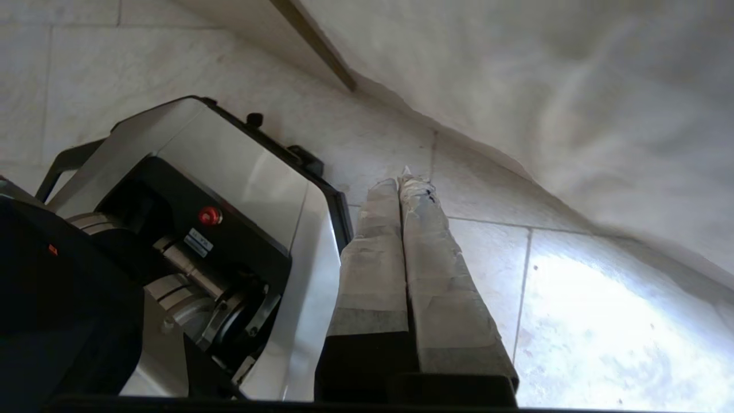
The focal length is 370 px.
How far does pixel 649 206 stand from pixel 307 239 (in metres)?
0.347

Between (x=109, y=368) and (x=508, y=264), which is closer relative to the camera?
(x=109, y=368)

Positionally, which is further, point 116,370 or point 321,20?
point 321,20

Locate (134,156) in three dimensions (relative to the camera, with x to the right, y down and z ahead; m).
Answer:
(-0.338, -0.076, 0.522)

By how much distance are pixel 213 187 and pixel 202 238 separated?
72mm

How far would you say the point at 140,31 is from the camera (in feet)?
2.688

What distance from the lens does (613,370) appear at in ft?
1.985

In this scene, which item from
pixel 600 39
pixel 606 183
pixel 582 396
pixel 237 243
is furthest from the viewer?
pixel 582 396

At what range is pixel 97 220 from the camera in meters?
0.421

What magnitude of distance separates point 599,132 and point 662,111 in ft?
0.114

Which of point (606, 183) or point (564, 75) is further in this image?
point (606, 183)

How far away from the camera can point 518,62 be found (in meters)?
0.210

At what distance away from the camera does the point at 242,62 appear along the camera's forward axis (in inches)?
30.00

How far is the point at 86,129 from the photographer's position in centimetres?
85.1

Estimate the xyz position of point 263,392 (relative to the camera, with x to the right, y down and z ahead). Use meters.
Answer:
(-0.144, 0.247, 0.494)

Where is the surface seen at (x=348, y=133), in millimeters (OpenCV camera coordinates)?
(-41, -145, 704)

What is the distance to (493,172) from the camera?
0.642 meters

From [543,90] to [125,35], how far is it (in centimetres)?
95.9

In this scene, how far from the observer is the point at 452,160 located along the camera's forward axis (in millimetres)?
655

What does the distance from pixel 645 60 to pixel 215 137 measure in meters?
0.465

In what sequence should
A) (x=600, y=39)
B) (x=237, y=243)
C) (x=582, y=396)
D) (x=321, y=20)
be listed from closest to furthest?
(x=600, y=39) < (x=321, y=20) < (x=237, y=243) < (x=582, y=396)

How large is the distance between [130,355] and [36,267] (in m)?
0.114

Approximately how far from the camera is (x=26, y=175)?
0.890m
